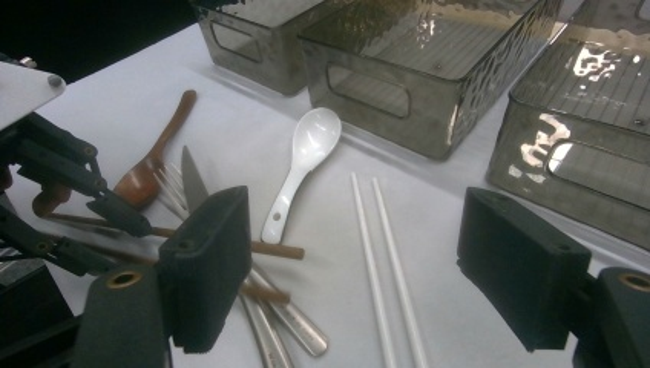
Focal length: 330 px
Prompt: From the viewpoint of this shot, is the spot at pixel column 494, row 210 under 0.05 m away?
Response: nope

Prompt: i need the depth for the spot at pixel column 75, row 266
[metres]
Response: Roughly 0.201 m from the viewpoint.

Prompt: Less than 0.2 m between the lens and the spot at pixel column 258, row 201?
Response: nope

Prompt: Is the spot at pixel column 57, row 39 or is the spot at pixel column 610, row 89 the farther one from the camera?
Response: Probably the spot at pixel column 57, row 39.

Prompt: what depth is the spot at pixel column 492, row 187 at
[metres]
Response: 0.252 m or so.

